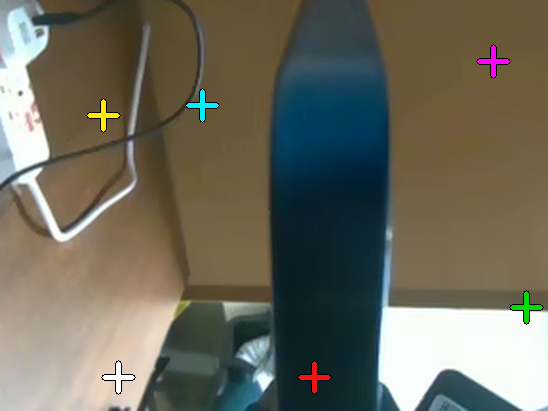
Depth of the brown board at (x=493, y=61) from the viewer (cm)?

about 81.1 cm

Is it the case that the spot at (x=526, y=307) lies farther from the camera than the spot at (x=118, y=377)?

yes

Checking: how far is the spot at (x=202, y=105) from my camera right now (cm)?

about 92.8 cm

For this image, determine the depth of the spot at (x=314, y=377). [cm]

about 6.1 cm

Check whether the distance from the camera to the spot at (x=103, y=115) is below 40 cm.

no

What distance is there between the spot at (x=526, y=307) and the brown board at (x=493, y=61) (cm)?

about 42.6 cm

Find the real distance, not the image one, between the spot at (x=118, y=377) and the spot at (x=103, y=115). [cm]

about 31.9 cm

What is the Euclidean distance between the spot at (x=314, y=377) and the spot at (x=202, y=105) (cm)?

about 88.9 cm

